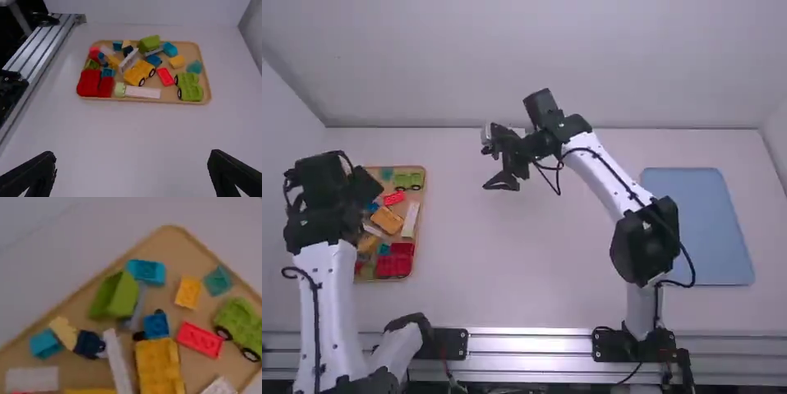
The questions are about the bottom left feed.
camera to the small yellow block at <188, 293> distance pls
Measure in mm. 405
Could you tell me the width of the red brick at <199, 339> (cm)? 3.3
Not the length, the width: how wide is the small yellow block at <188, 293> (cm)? 3.3
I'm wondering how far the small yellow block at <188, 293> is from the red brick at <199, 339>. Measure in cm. 6.9
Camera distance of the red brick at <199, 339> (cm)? 39.4
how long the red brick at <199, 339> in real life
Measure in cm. 6.5
